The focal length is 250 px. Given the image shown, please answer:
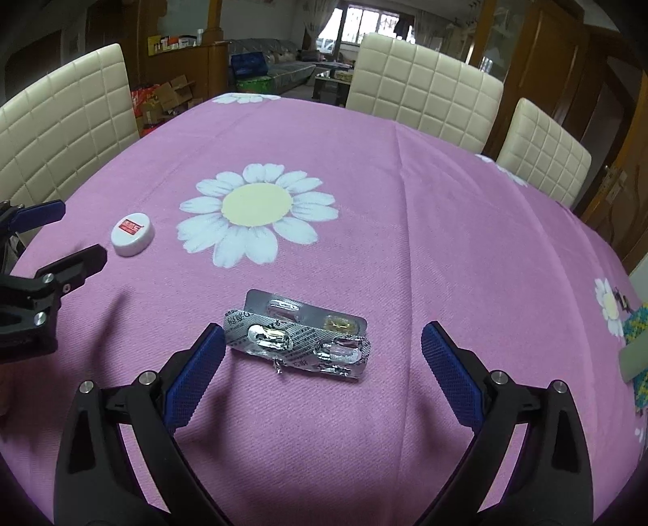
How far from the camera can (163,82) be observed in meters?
1.527

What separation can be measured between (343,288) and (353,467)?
11.5cm

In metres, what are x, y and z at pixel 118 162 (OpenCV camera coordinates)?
(-0.282, -0.135, 0.238)

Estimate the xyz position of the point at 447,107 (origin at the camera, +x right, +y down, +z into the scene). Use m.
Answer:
(0.326, -0.399, 0.505)

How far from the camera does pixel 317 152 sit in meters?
0.289

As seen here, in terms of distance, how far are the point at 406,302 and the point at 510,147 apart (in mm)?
699

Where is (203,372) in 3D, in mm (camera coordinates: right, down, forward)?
(-49, 46, 87)

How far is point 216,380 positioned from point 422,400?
120 millimetres

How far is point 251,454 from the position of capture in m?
0.094

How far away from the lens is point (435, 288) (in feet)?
0.595

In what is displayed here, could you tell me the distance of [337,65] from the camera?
11.665ft

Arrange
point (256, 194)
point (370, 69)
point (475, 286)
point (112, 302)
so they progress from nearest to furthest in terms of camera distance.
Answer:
1. point (112, 302)
2. point (475, 286)
3. point (256, 194)
4. point (370, 69)

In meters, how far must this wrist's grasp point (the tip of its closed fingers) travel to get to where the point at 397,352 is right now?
0.052

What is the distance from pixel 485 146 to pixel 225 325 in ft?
2.631

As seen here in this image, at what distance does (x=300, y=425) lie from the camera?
0.109 meters

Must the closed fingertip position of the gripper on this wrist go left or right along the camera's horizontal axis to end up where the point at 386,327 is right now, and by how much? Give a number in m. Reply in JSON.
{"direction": "right", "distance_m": 0.040}

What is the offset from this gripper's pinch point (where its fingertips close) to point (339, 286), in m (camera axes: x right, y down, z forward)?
(0.010, -0.019, 0.041)

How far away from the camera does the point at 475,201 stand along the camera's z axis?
28.8 centimetres

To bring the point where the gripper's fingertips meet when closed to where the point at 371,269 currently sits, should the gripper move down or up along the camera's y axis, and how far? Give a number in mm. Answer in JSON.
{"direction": "up", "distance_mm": 30}

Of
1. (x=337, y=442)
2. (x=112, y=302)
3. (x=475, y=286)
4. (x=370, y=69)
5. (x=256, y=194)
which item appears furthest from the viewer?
(x=370, y=69)

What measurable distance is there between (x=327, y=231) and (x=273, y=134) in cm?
20.0

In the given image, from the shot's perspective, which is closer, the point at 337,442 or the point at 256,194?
the point at 337,442

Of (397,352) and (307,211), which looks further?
(307,211)

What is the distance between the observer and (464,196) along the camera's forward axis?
0.287 meters

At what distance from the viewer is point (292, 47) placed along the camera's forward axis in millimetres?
3669

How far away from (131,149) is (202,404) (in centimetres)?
36.4
